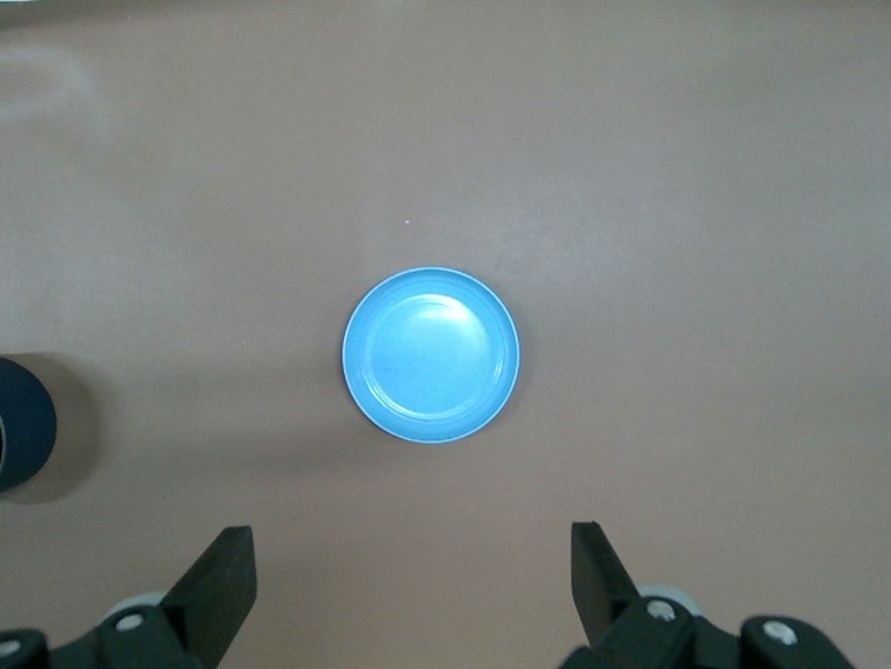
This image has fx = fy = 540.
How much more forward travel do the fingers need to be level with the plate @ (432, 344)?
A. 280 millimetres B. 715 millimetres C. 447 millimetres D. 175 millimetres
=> C
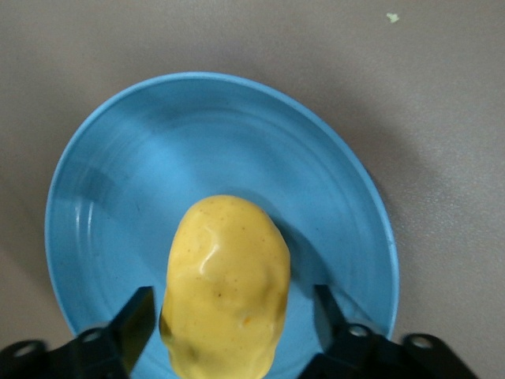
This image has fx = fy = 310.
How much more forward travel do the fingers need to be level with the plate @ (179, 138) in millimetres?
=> 6 millimetres.
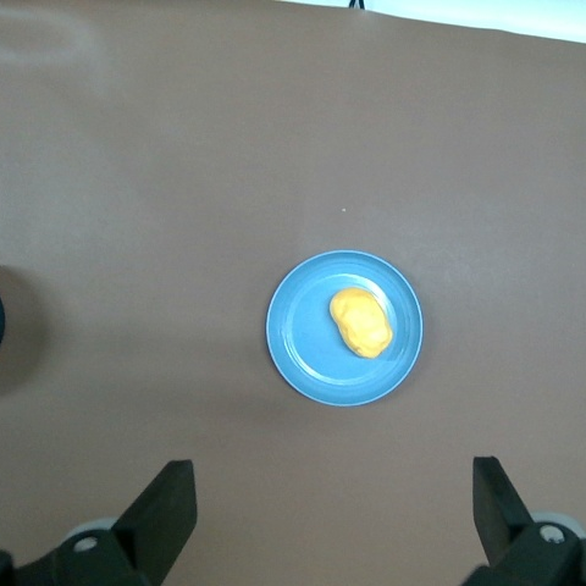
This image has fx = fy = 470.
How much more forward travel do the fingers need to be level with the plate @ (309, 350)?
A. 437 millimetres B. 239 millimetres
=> A
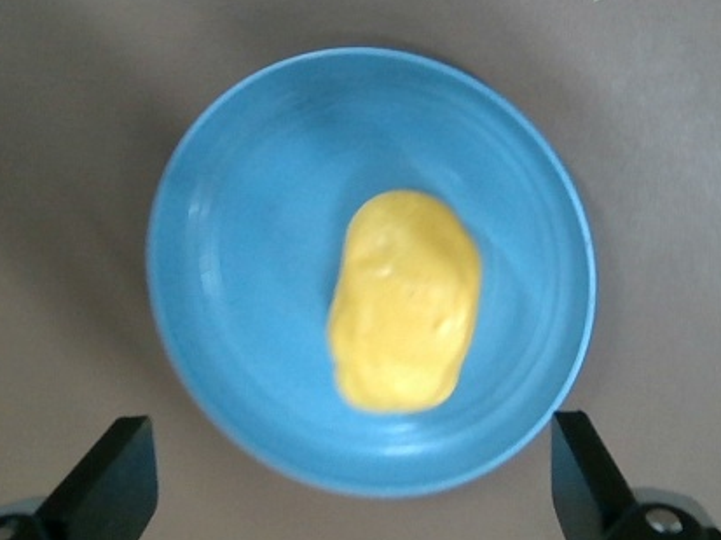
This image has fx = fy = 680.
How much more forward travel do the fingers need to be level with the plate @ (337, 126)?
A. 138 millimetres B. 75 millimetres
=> A
